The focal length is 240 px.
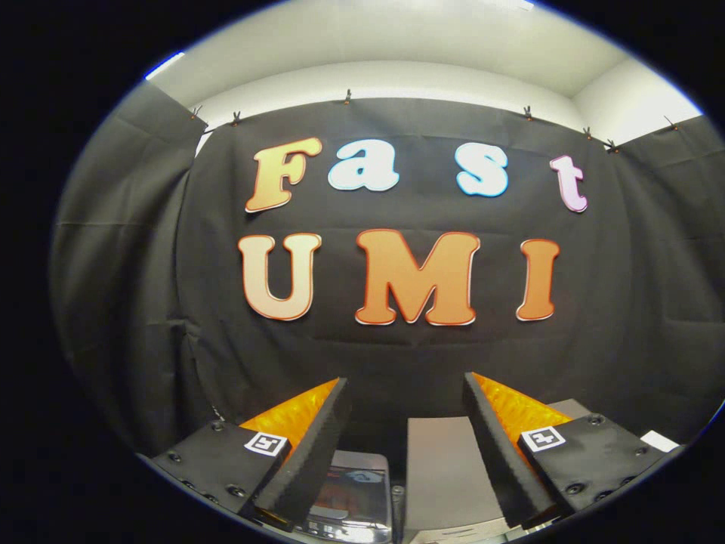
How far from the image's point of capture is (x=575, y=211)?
0.61m

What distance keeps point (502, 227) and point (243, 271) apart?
0.91 m

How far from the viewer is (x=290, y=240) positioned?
78.3 cm

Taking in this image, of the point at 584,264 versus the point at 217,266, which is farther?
the point at 217,266

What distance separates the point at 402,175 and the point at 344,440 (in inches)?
44.86

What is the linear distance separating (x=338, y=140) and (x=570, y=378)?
1371 mm

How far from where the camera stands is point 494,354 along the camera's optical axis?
657mm

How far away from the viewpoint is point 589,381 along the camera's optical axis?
0.56 metres

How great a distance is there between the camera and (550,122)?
0.62 meters

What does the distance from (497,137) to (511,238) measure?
0.46 meters

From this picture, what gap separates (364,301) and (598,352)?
0.97 m

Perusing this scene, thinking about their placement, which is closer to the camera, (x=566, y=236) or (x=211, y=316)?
(x=566, y=236)

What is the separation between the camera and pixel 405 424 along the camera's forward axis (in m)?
0.70

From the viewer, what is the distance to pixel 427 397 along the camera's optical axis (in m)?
0.69

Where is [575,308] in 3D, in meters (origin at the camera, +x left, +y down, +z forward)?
(-0.739, 0.150, 0.603)

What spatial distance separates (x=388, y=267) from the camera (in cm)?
71.9

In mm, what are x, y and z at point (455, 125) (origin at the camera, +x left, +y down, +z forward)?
(-312, -634, 693)

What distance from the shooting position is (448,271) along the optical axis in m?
0.69

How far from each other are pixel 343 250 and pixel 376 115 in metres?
0.62

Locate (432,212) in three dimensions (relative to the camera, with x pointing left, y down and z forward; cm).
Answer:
(-20.7, -20.9, 69.9)
